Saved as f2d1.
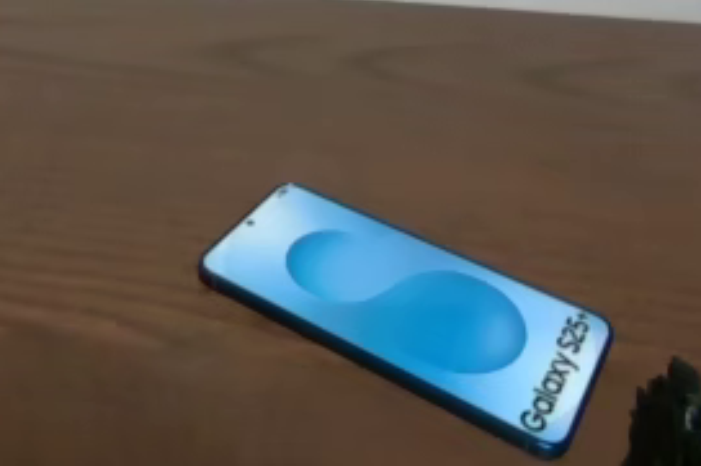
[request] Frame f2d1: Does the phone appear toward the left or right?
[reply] right
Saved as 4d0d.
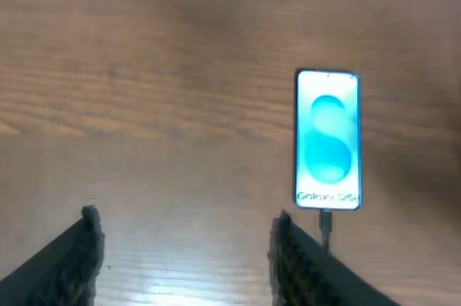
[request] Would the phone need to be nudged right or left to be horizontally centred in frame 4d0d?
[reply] left
